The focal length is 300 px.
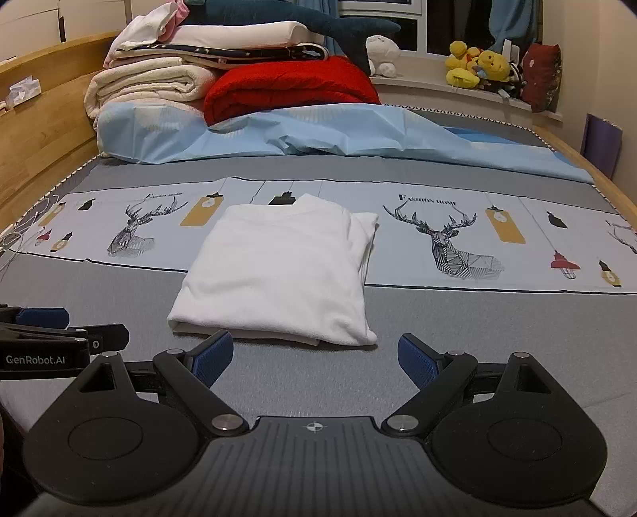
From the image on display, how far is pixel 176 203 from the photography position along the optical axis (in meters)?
0.622

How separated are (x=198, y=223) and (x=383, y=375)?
1.450 feet

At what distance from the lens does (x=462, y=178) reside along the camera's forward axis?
0.658m

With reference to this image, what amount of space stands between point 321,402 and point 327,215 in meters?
0.282

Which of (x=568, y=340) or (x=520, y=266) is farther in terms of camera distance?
(x=520, y=266)

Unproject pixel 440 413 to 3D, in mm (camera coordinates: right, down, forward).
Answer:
(30, 36, 62)

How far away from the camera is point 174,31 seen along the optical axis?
0.766 m

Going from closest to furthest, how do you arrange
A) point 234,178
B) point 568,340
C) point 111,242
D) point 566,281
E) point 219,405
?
point 219,405 < point 568,340 < point 566,281 < point 111,242 < point 234,178

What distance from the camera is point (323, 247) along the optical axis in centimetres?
40.4

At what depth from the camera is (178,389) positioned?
0.227 ft

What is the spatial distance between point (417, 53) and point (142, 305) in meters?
2.252

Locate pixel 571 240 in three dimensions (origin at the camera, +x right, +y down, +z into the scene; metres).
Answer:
(0.542, -0.058, 0.463)

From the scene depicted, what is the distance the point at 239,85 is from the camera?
759 millimetres

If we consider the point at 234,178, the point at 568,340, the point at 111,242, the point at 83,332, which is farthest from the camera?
the point at 234,178

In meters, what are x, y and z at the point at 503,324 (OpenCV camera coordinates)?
(0.249, 0.076, 0.339)

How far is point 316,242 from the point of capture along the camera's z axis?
0.409m

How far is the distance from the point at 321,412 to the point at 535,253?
460mm

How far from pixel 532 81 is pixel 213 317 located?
5.369 feet

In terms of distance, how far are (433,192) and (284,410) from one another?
531 mm

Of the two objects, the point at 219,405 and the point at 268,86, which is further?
the point at 268,86

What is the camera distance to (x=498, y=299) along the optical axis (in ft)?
1.215

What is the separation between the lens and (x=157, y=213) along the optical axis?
59.7 centimetres

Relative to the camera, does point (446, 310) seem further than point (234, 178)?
No
